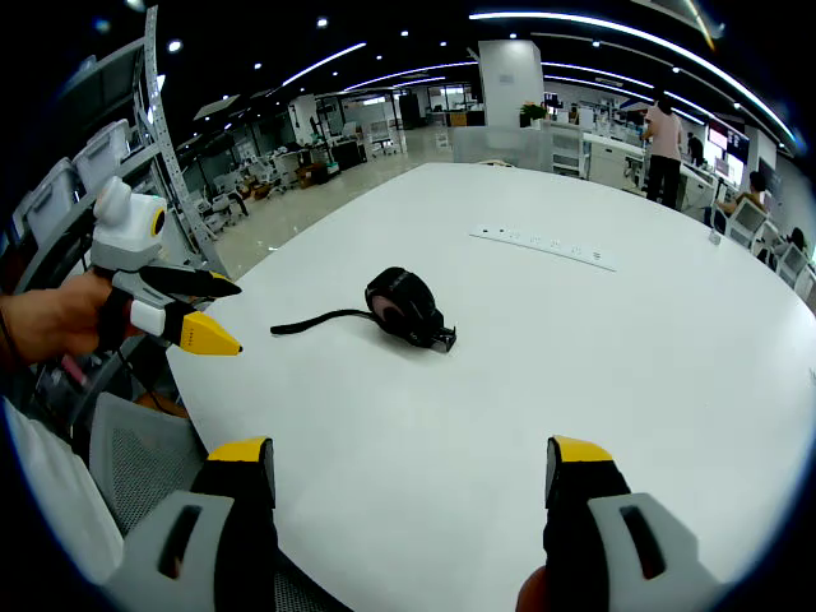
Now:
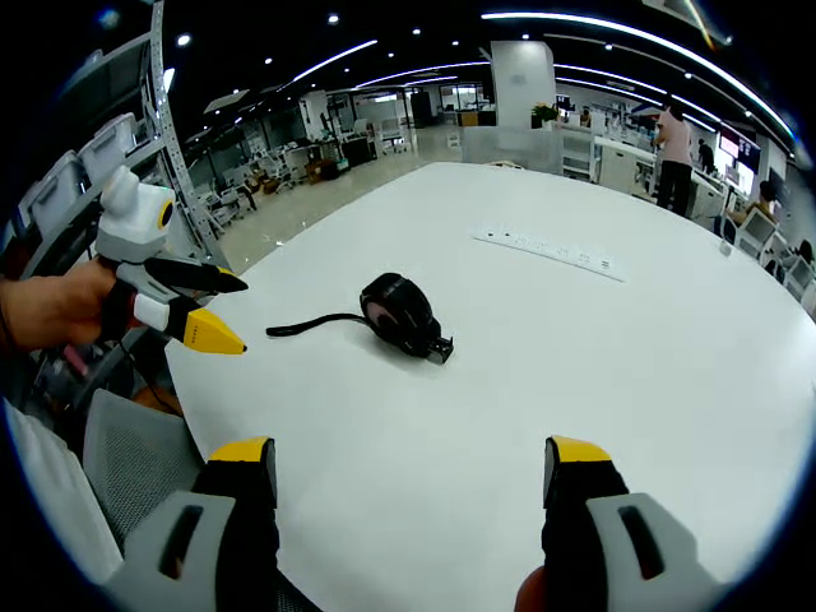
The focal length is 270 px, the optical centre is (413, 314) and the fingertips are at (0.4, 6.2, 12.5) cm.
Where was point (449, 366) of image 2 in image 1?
[453, 356]
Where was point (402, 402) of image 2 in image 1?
[404, 397]
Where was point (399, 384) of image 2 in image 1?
[402, 379]
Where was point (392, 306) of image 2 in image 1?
[397, 299]
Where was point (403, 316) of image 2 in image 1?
[409, 308]
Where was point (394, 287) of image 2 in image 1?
[399, 280]
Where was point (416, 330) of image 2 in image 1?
[421, 321]
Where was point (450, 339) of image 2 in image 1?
[453, 329]
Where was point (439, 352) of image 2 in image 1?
[443, 341]
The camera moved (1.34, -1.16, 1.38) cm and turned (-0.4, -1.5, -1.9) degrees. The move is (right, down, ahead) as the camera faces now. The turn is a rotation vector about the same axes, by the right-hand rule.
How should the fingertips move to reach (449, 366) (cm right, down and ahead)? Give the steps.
Match in image 1: (453, 356)
Lens distortion: small
Without the rotation = (453, 356) rotated by (0.4, 1.5, 1.9) degrees = (459, 356)
Disparity in x = 459 - 449 = 10 px
Pixels from centre = 459 - 413 = 46 px
Depth = (focal length × move right - pixels from centre × move ahead) / disparity = (270 × 1.34 - 46 × 1.38) / 10 = (361.8 - 63.48) / 10 = 298.32 / 10 = 29.8 cm
Right of the camera ≈ 4.1 cm
Down from the camera ≈ 5.9 cm
Offset = (right, down, depth) - fingertips = (4.1, 5.9, 29.8) - (0.4, 6.2, 12.5) = (3.7, -0.3, 17.3) cm
Would closing now pinch that exact spot? no
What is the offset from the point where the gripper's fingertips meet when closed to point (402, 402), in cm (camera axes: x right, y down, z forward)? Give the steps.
Match in image 1: (404, 397)
Lens distortion: small
Without the rotation = (404, 397) rotated by (0.4, 1.5, 1.9) degrees = (408, 395)
Disparity in y = 395 - 402 = -7 px, too small to triangulate
Depth by eye ≈ 27.7 cm
Right of the camera ≈ -1.1 cm
Down from the camera ≈ 9.4 cm
Offset = (right, down, depth) - fingertips = (-1.1, 9.4, 27.7) - (0.4, 6.2, 12.5) = (-1.5, 3.2, 15.2) cm
Would closing now pinch that exact spot? no
